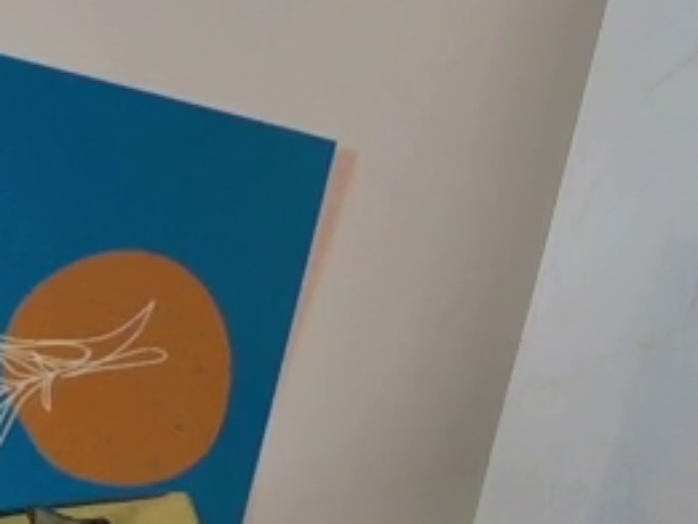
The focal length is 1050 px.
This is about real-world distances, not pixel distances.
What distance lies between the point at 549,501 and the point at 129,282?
1.015ft

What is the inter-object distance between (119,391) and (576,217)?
313 mm

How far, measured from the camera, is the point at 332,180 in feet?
2.47

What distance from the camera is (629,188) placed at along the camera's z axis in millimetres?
609

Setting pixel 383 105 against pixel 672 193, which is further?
pixel 383 105

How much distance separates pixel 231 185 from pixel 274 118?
0.181 feet

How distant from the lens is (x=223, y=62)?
0.74 meters

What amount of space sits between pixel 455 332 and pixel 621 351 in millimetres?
212

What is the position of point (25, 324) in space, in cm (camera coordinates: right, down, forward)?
(-22.0, 4.2, 69.3)

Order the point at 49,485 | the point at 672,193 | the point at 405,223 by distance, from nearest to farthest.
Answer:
the point at 672,193, the point at 49,485, the point at 405,223

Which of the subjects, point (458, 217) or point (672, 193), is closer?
point (672, 193)

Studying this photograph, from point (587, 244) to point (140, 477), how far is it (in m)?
0.32

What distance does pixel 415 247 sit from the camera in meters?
0.76

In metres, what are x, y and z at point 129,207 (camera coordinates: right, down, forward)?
(-0.150, -0.038, 0.716)

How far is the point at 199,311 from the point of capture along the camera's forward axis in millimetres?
723

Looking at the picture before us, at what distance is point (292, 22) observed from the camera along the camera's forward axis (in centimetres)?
75.4

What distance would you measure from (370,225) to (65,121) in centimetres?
22.3

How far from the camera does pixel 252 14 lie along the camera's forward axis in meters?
0.75

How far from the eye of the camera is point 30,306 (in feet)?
2.28

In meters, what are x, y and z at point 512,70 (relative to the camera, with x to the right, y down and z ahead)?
(0.111, -0.132, 0.788)

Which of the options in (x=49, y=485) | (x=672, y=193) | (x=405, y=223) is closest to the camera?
(x=672, y=193)

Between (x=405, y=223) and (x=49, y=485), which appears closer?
(x=49, y=485)

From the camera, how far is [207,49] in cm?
73.8
